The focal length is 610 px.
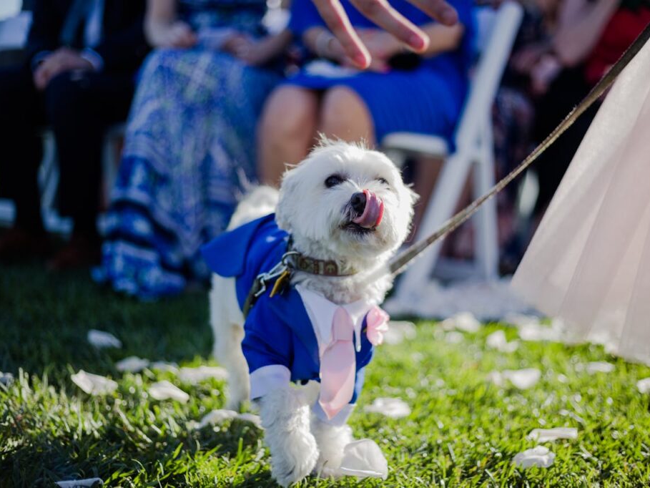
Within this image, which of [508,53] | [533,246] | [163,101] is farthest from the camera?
[508,53]

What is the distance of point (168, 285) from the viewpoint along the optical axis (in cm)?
323

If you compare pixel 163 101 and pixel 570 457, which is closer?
pixel 570 457

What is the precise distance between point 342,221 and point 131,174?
213 centimetres

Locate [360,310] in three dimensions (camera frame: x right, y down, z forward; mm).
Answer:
(87, 163, 1488)

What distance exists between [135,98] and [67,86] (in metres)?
0.45

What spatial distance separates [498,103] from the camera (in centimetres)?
417

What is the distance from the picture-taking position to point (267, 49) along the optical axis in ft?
11.8

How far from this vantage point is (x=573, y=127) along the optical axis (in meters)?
3.66

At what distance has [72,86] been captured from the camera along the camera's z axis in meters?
3.49

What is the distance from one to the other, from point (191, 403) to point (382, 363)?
787 millimetres

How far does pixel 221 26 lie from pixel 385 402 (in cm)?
268

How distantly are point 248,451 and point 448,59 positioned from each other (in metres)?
2.68

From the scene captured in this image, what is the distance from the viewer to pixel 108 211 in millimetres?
3367

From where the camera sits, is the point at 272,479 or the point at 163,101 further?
the point at 163,101

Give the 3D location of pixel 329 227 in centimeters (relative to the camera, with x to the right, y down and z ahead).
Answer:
(1, -4, 140)

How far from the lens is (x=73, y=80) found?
3520 mm

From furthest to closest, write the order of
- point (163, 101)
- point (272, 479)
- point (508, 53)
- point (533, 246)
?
point (508, 53) → point (163, 101) → point (533, 246) → point (272, 479)

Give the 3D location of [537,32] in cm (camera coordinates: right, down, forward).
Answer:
(146, -145, 416)

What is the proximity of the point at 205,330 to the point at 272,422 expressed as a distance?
1327mm

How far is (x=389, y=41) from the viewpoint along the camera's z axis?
3157 mm

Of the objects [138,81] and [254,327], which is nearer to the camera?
[254,327]

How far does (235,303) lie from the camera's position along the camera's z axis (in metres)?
1.78
